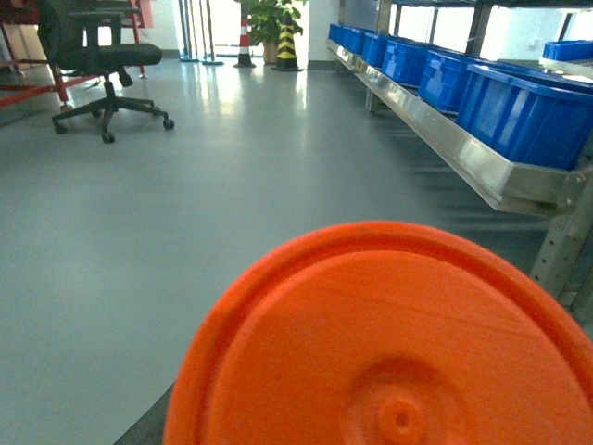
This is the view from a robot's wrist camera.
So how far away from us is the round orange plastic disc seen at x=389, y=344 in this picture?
~0.075 meters.
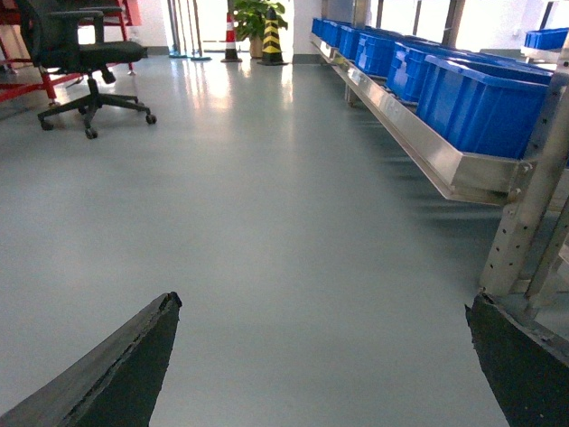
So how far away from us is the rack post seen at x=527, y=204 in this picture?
~0.745 meters.
